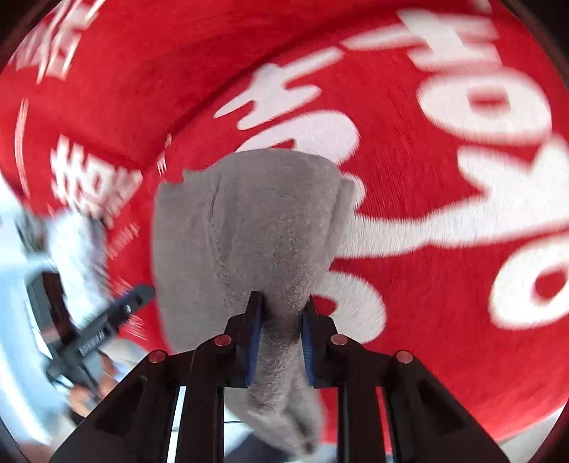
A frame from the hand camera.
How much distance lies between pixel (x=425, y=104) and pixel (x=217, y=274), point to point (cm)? 20.3 centimetres
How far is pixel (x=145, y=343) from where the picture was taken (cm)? 47.3 centimetres
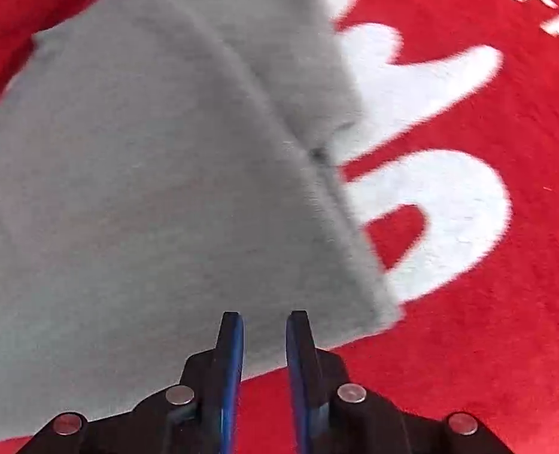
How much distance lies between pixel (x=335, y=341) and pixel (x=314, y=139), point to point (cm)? 9.5 centimetres
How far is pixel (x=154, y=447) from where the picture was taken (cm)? 5.9 centimetres
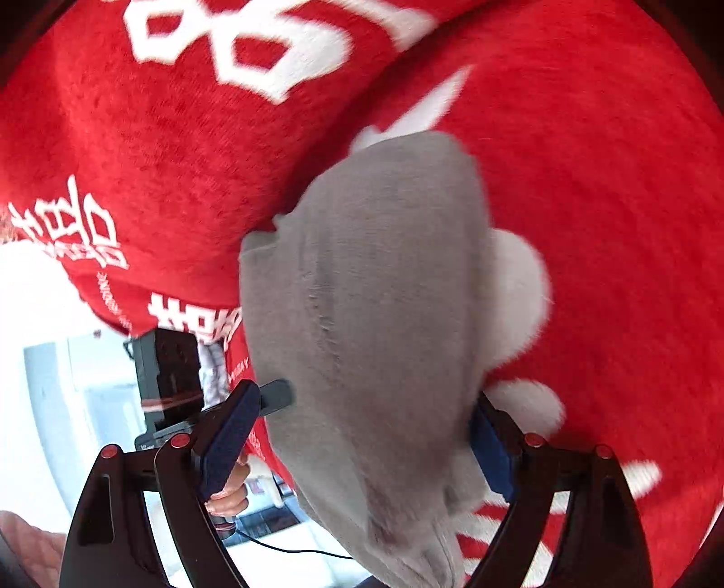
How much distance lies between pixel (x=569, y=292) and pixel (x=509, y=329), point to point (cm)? 2.7 centimetres
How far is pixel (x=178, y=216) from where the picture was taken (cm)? 21.3 centimetres
